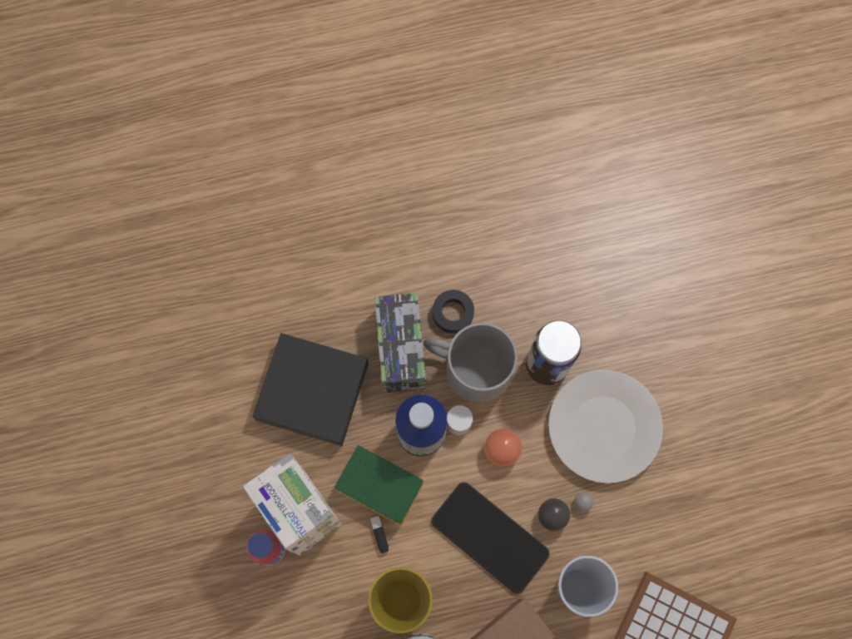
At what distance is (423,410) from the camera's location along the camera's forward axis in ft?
4.52

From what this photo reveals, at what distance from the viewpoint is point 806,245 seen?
158.3cm

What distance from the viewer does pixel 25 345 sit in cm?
153.9

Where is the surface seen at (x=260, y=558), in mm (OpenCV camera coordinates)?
(-206, 297, 1377)

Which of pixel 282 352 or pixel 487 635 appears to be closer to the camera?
pixel 487 635

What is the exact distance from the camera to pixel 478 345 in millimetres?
1539

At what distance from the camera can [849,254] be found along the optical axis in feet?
5.19

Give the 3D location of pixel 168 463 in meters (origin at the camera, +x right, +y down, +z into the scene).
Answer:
(-0.348, 0.194, 1.499)

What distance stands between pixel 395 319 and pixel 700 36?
2.126 ft

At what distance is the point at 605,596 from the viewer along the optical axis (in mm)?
1395

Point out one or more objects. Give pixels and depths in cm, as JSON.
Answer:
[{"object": "cup", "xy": [588, 586], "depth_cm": 145.9}]

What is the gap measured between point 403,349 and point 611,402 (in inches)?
11.68

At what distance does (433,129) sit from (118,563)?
748 millimetres

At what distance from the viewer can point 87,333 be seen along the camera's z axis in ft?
5.07

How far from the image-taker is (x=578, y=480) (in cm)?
149.7

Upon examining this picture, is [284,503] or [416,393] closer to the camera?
[284,503]

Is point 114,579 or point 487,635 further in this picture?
point 114,579

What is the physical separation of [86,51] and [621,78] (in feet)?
2.61
